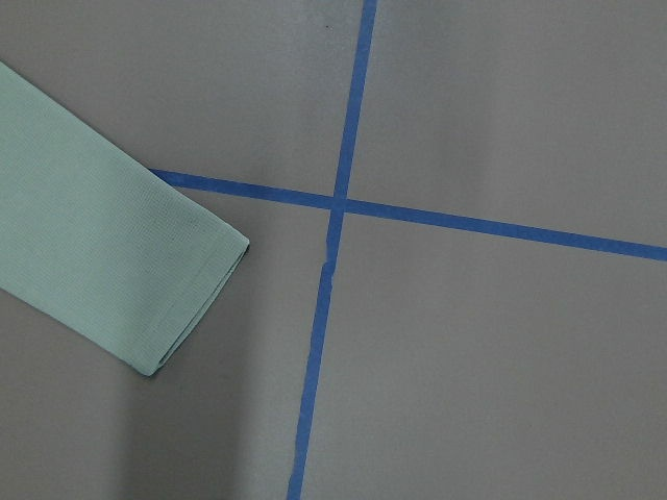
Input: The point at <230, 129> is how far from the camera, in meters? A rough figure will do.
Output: Somewhere near 0.35 meters.
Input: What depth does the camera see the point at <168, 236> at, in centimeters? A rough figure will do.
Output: Maybe 35 centimeters.
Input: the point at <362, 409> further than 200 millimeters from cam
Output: Yes.
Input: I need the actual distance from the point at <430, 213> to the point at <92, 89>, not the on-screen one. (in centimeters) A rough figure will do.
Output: Roughly 26 centimeters in a straight line.
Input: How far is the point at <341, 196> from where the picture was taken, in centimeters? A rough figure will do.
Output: Estimated at 36 centimeters.
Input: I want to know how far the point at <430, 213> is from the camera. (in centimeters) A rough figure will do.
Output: Estimated at 36 centimeters.
